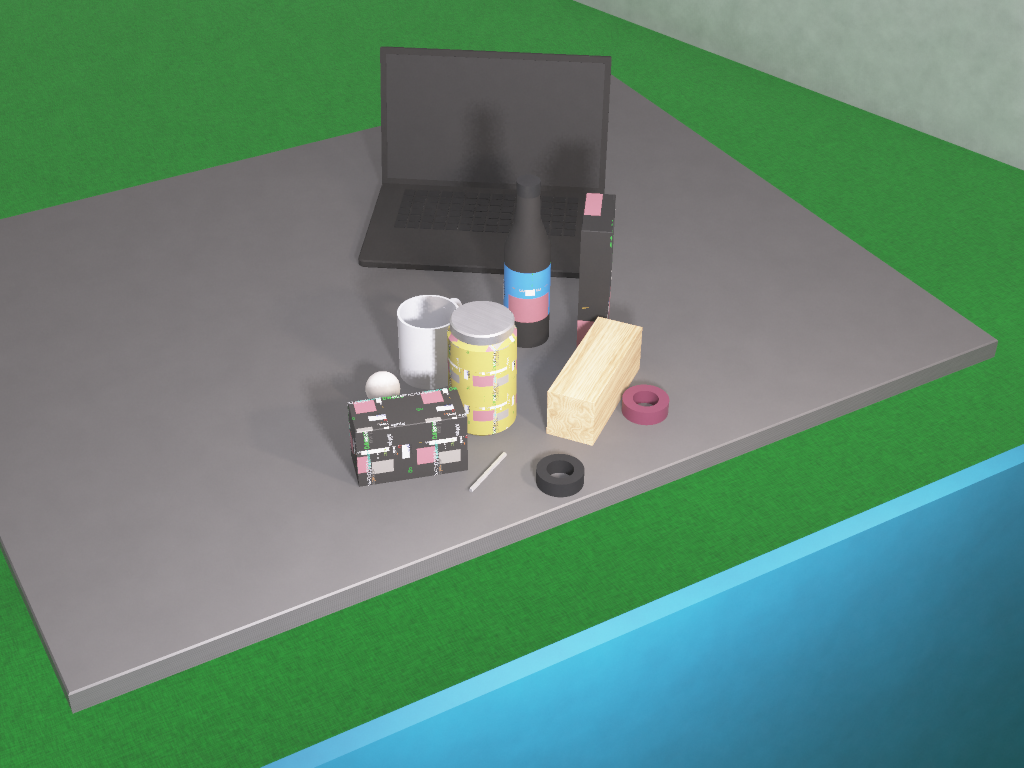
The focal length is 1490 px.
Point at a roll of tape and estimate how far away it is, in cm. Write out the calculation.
Position in the image: (560, 484)
Edges: (536, 475), (583, 475)
Size in pixels = 583 − 536 = 47 px
True size ≈ 5.4 cm
Distance = focal length × true size / size in pixels = 1490 × 5.4 / 47 = 171.2 cm
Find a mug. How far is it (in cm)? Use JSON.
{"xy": [424, 340], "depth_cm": 182.6}
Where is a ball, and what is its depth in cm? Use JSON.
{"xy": [382, 385], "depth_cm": 181.4}
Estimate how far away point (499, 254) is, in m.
2.11
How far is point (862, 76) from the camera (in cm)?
456.9
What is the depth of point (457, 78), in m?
2.19
